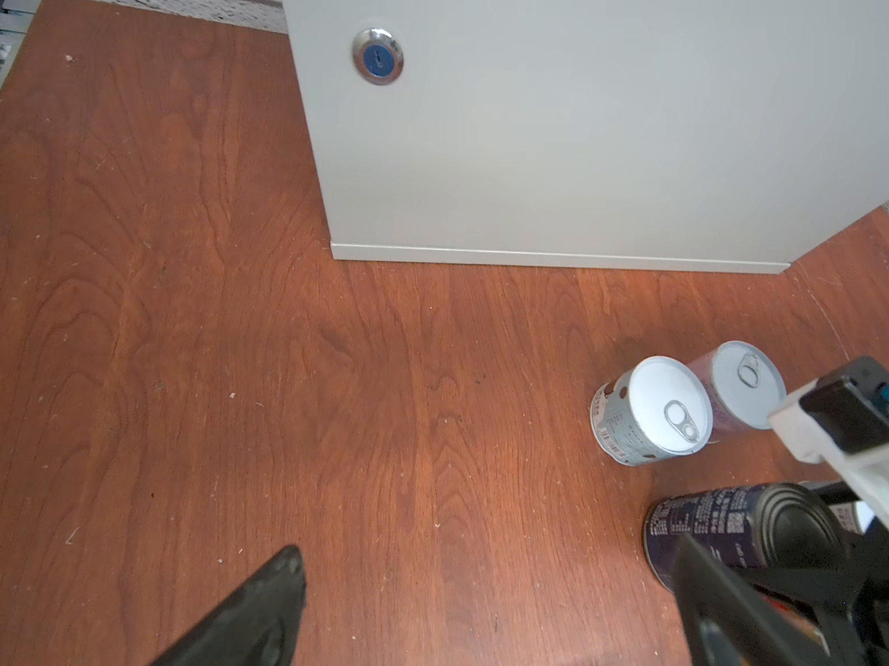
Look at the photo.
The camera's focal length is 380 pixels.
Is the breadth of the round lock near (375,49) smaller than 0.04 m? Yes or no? Yes.
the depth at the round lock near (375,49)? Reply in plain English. In this image, the depth of the round lock near (375,49) is roughly 194 mm.
